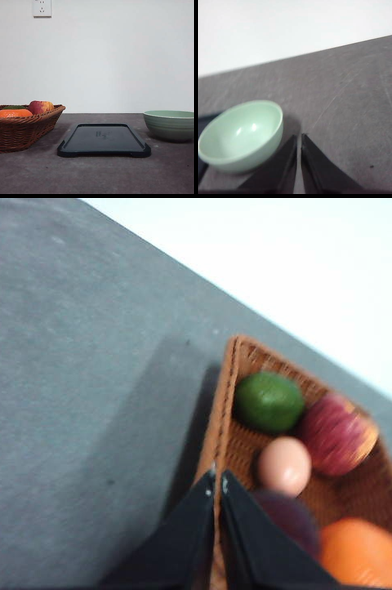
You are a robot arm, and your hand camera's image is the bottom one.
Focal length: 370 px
**Question:** Which object lies further away from the lens, the purple fruit at (292, 521) or the apple at (339, 435)? Reply in plain English.
**Answer:** the apple

**Question:** Which object lies further away from the lens, the green fruit at (269, 402) or pixel (379, 547)? Reply in plain English.
**Answer:** the green fruit at (269, 402)

**Question:** Which object lies further away from the lens, pixel (361, 397) or the mandarin at (370, 557)? Reply in plain English.
**Answer:** pixel (361, 397)

